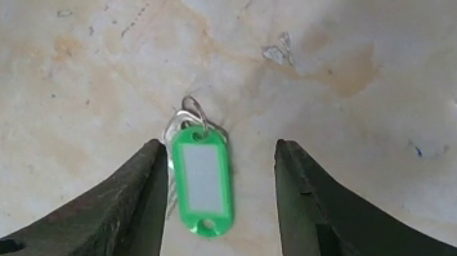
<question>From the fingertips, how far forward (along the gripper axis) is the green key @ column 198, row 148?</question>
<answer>The green key @ column 198, row 148: 0.025 meters.</answer>
